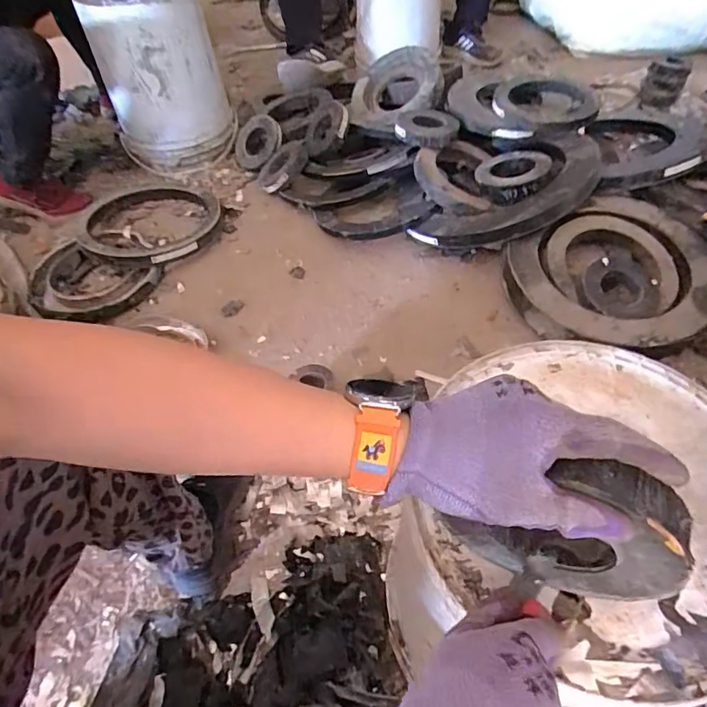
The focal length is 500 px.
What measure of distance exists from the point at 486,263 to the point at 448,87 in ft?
1.537

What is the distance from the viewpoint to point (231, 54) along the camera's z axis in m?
1.689

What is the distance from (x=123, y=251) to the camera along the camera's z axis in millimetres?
1109

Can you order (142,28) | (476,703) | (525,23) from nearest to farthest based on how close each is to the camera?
(476,703), (142,28), (525,23)

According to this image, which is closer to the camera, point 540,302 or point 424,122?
point 540,302

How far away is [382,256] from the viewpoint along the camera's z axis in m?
1.163

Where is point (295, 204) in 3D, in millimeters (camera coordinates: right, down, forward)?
(-141, -364, 1238)

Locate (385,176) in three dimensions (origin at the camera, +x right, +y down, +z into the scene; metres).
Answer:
(0.079, -0.426, 1.221)

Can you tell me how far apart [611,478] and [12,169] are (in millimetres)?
1379

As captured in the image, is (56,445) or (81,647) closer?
(56,445)

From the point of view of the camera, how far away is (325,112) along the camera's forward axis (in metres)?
1.273

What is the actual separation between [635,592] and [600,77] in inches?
71.32

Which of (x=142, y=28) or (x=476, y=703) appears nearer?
(x=476, y=703)

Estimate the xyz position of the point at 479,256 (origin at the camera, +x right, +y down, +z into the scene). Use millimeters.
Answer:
(279, -214, 1117)

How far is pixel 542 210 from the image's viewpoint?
1.013 metres

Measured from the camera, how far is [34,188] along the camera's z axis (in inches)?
47.31

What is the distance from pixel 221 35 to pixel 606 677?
6.901ft

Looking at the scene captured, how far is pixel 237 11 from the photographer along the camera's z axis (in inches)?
70.88

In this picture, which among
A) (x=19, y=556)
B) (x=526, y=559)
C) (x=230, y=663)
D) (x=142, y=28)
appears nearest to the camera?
(x=526, y=559)

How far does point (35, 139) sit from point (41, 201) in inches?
7.16

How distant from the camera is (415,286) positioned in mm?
1120

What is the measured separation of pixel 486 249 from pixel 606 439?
3.009ft

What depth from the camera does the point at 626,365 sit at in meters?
0.474
